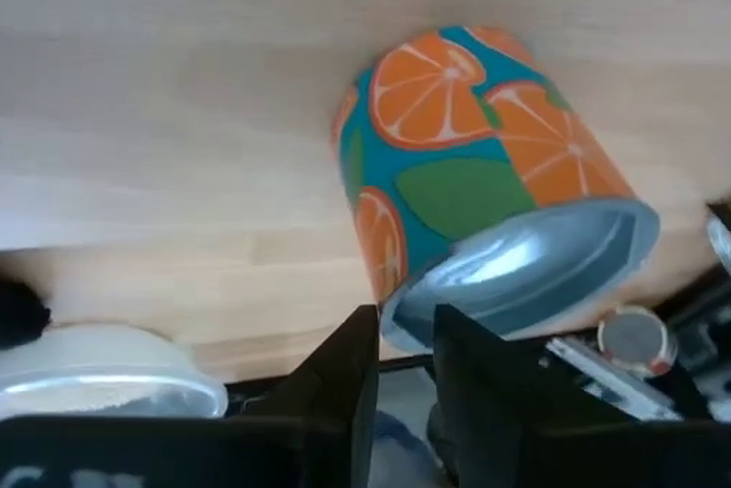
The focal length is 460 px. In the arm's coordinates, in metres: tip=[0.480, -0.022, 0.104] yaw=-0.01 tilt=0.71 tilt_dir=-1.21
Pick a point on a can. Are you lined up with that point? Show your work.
Can: pixel (506, 227)
Spot straight below the gripper: (402, 320)
Gap right in the image: about 0.018 m
Gap up in the image: about 0.032 m
Image right, in the arm's axes = (cos(yaw), sin(yaw)) = (cos(-0.01), sin(-0.01)) = (1.000, -0.010)
Image up, in the arm's axes = (-sin(yaw), cos(yaw)) = (0.010, 1.000)
Move = gap right * image right + gap up * image up = 0.018 * (1.000, -0.010) + 0.032 * (0.010, 1.000) = (0.018, 0.032) m
Target = tip + move = (0.480, -0.022) + (0.018, 0.032) = (0.498, 0.010) m
Distance to move = sqrt(0.018^2 + 0.032^2) = 0.037 m
Lined up (within 0.02 m)? 0.037 >= 0.02, so no
